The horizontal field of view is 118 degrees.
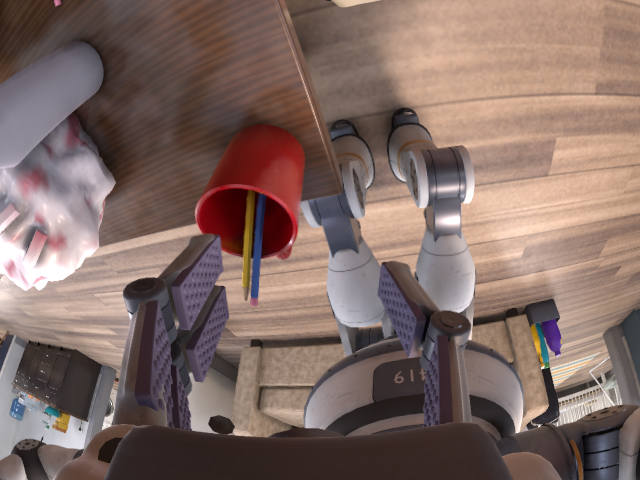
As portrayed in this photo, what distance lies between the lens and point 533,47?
549 mm

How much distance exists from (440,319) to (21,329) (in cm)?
537.3

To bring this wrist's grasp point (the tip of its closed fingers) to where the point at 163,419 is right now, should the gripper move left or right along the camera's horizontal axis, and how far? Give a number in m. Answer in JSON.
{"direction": "left", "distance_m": 0.025}

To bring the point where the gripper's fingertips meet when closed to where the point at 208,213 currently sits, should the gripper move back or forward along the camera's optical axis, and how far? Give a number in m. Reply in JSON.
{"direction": "forward", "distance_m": 0.155}

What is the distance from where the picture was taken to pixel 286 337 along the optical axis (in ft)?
5.97

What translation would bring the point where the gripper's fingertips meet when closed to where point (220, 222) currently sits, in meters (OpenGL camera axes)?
(-0.093, 0.041, -0.173)

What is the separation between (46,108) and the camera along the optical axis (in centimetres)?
17.9

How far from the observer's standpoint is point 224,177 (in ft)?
0.80

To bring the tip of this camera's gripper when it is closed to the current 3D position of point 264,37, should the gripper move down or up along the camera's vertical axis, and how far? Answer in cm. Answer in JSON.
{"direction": "up", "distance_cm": 20.9}

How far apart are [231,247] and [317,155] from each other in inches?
5.44

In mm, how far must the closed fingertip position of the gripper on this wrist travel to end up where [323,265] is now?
1125

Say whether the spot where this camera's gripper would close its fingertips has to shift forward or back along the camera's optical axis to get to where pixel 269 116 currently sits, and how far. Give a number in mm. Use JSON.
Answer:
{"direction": "forward", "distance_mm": 172}

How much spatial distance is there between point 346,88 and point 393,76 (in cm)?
12.2

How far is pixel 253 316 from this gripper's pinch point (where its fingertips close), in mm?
1592

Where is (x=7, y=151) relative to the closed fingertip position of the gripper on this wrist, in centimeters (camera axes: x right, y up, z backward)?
(-24.5, 9.5, -2.1)

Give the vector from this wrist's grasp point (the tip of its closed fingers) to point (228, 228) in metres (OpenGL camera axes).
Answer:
(-0.086, 0.035, -0.179)

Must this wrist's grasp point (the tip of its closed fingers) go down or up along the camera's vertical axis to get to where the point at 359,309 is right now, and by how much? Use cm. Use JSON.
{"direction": "down", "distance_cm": 9.1}

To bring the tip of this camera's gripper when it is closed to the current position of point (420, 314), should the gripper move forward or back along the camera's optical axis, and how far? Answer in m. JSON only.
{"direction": "back", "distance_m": 0.029}

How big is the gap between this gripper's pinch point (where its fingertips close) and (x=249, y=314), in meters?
1.58

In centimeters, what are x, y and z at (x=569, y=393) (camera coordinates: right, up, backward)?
(452.8, -278.6, -383.9)
